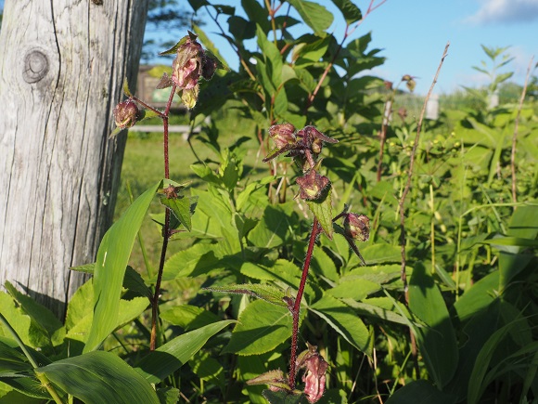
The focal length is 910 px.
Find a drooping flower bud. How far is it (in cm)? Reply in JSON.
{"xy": [187, 65], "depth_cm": 68.4}
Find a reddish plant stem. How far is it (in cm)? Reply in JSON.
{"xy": [164, 228], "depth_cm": 75.9}
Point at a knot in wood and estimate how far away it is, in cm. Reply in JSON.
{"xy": [34, 66], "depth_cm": 90.5}
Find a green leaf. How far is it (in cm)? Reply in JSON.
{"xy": [114, 268], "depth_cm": 65.2}
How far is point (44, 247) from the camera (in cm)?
91.7
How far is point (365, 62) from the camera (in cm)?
112.8
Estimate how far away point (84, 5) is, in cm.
89.9
